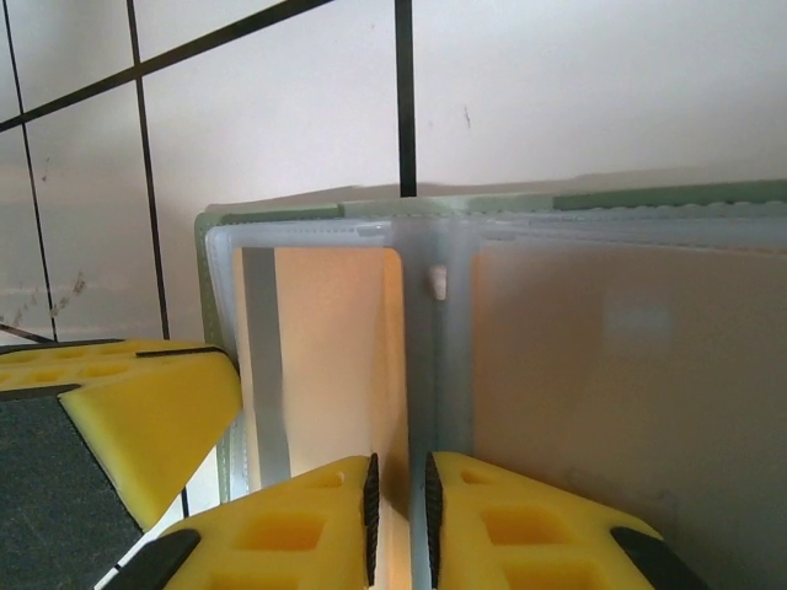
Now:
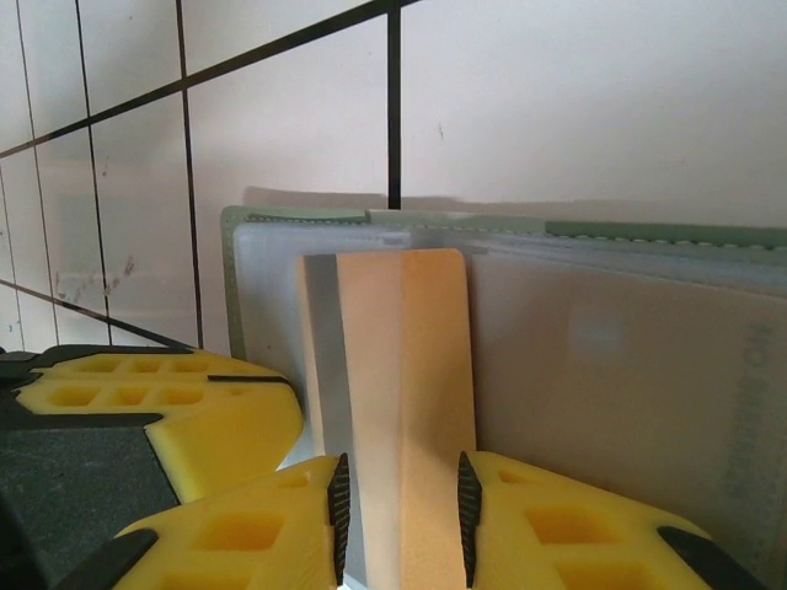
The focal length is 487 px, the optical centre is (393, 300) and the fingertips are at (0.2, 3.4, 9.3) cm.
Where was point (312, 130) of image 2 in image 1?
[302, 120]
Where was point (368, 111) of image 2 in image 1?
[372, 95]
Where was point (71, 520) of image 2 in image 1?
out of view
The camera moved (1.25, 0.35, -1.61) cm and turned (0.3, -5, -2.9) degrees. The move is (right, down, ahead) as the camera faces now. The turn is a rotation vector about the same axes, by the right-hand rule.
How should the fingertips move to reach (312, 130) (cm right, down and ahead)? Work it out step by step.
Same point in image 1: (302, 120)
Lens distortion: small
With the camera's turn undone = (302, 120) rotated by (-0.3, 5, 2.9) degrees = (354, 122)
Parallax in x = 354 - 312 = 42 px
Pixels from centre = 354 - 393 = -39 px
Depth = (focal length * move right - pixels from centre * move ahead) / parallax = (487 * 1.25 - (-39) * (-1.61)) / 42 = (608.75 - 62.79) / 42 = 545.96 / 42 = 13.0 cm
Right of the camera = (x - centre x) * depth / focal length = (312 - 393) * 13.0 / 487 = -2.2 cm
Down from the camera = (y - centre y) * depth / focal length = (130 - 300) * 13.0 / 487 = -4.5 cm
Offset = (right, down, depth) - fingertips = (-2.2, -4.5, 13.0) - (0.2, 3.4, 9.3) = (-2.4, -7.9, 3.7) cm
Between the fingers? no
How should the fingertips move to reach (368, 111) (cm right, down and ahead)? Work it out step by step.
Same point in image 1: (372, 95)
Lens distortion: small
With the camera's turn undone = (372, 95) rotated by (-0.3, 5, 2.9) degrees = (425, 98)
Parallax in x = 425 - 368 = 57 px
Pixels from centre = 425 - 393 = 32 px
Depth = (focal length * move right - pixels from centre * move ahead) / parallax = (487 * 1.25 - 32 * (-1.61)) / 57 = (608.75 - (-51.52)) / 57 = 660.27 / 57 = 11.6 cm
Right of the camera = (x - centre x) * depth / focal length = (368 - 393) * 11.6 / 487 = -0.6 cm
Down from the camera = (y - centre y) * depth / focal length = (111 - 300) * 11.6 / 487 = -4.5 cm
Offset = (right, down, depth) - fingertips = (-0.6, -4.5, 11.6) - (0.2, 3.4, 9.3) = (-0.8, -7.9, 2.3) cm
Between the fingers? no
